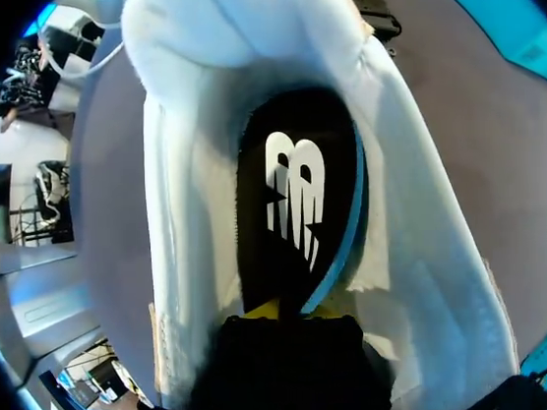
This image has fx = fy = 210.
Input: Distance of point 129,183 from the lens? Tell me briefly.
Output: Around 168 mm.
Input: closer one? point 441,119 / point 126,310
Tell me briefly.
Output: Point 441,119 is closer.
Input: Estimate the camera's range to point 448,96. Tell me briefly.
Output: Close to 99 mm.
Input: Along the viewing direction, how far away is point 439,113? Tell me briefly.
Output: It's about 102 mm away.
